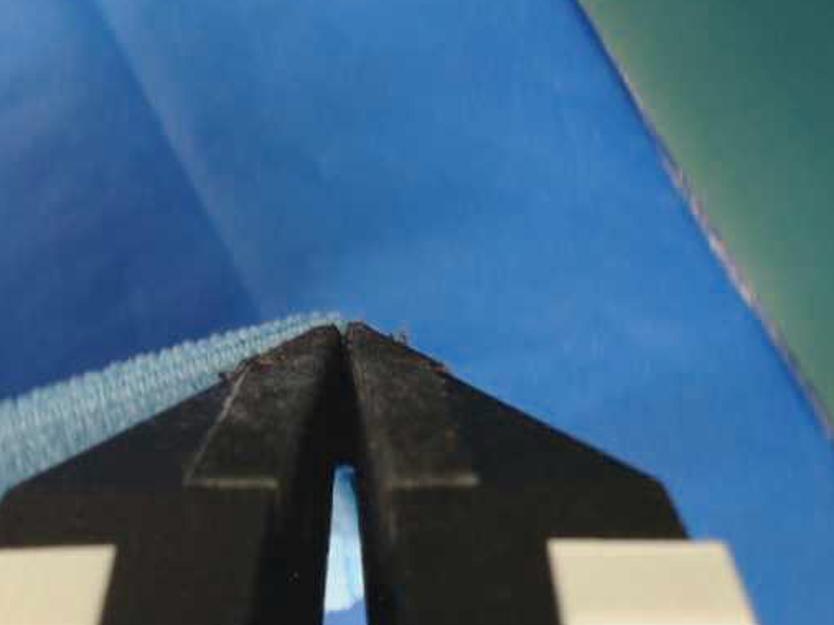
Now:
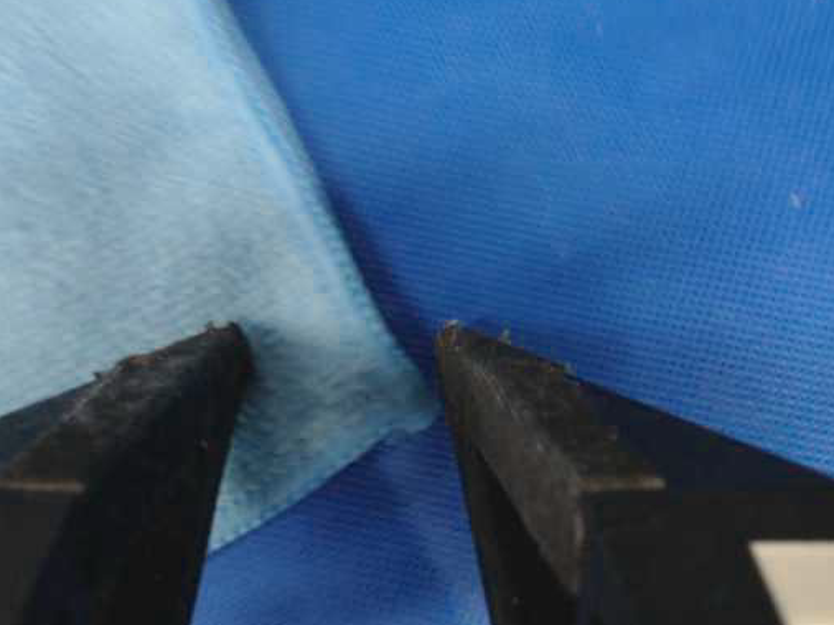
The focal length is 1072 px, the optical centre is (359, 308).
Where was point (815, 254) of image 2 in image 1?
hidden
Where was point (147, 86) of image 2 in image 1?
hidden
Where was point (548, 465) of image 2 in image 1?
on the gripper
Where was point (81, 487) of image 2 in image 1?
on the gripper
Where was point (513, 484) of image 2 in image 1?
on the gripper
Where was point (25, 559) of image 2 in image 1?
on the gripper
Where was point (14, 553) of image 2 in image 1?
on the gripper
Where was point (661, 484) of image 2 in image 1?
on the gripper
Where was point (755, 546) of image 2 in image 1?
on the gripper
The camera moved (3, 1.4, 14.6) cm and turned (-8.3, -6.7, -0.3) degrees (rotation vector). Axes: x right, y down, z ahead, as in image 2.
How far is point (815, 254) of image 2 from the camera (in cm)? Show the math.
Match in image 1: hidden, so can't triangulate
Depth: about 17.1 cm
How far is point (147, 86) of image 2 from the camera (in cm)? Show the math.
Match in image 1: hidden, so can't triangulate
Depth: about 17.2 cm
